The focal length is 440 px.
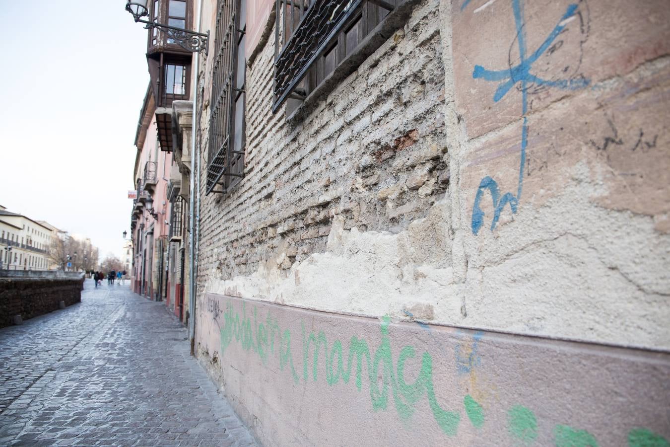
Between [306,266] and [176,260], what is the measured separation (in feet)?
45.3

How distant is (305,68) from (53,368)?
6384mm

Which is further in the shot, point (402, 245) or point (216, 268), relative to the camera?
point (216, 268)

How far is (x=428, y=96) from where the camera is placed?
1.91 m

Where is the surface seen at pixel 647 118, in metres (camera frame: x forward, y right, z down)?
(1.04, 0.73, -0.25)

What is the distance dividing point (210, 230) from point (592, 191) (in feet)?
21.7

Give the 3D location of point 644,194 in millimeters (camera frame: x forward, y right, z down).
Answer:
(1040, 729, -68)

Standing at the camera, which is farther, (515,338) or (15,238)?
(15,238)

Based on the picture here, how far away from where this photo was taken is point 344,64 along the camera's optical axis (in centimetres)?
257

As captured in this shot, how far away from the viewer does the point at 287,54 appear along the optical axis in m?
3.42

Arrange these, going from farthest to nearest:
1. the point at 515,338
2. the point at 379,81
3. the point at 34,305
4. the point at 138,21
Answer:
the point at 34,305
the point at 138,21
the point at 379,81
the point at 515,338

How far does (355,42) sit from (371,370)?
6.13 ft

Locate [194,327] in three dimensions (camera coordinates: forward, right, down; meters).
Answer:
(7.62, -2.42, 1.79)

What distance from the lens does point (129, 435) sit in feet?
12.8

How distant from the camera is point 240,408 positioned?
14.4 feet

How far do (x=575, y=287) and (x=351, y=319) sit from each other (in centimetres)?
126

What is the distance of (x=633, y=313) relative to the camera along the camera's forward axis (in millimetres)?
1041

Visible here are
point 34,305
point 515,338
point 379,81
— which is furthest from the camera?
point 34,305

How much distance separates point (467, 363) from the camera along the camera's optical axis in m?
1.47

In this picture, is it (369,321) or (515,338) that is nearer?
(515,338)

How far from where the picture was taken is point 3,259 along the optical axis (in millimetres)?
60469

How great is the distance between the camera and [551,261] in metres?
1.26

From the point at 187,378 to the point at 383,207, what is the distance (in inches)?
196
